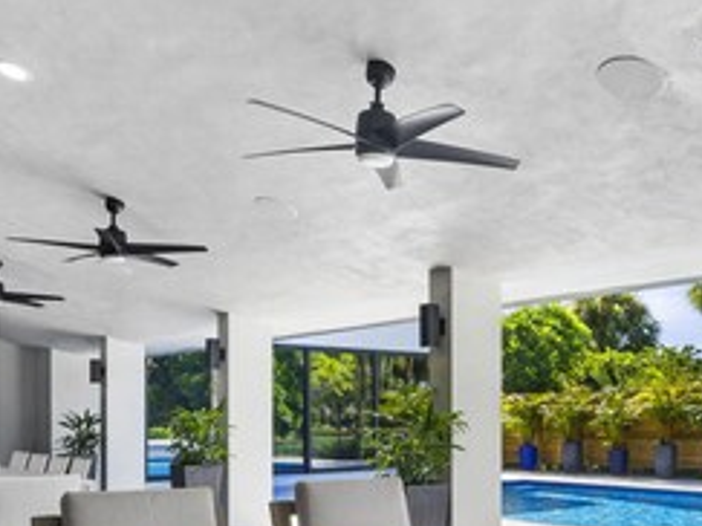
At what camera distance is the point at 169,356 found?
17447 mm

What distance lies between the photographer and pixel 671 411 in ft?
47.3

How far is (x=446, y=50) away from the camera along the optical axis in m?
4.06

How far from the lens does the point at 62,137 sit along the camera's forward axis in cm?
602

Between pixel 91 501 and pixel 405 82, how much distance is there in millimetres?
2331

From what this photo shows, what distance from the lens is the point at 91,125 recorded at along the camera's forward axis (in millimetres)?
5747

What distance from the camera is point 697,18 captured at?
3393mm

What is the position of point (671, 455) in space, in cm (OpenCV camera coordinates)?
(545, 324, 1427)

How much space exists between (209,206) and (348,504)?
3.03 m

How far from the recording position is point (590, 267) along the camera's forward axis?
6992 mm

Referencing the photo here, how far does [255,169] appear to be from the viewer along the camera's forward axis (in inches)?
233

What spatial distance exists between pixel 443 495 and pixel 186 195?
9.45ft

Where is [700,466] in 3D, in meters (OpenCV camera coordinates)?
(5.90, 3.41, 14.06)

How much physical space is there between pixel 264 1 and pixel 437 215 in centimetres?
246

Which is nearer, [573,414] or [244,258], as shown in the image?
[244,258]

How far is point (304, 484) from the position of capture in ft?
14.0

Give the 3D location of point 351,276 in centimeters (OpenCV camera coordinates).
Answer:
(4, 14, 797)

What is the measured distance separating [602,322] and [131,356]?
1139 centimetres

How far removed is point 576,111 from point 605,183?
91 cm

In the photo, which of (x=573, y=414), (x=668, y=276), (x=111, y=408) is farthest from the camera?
(x=573, y=414)

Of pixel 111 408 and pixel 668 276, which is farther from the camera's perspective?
pixel 111 408

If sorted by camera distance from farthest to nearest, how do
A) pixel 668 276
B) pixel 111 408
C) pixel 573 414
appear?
pixel 573 414
pixel 111 408
pixel 668 276
